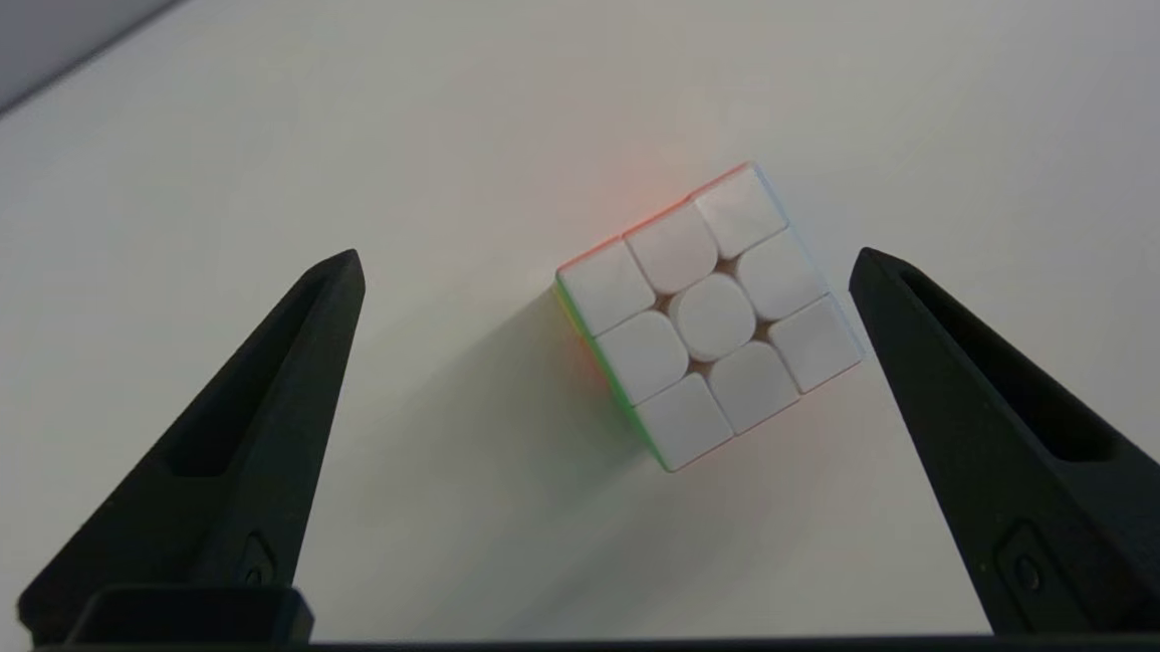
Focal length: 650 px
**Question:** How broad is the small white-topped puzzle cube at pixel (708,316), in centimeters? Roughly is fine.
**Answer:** about 6 centimeters

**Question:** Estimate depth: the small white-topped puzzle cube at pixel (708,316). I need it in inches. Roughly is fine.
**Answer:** about 6 inches

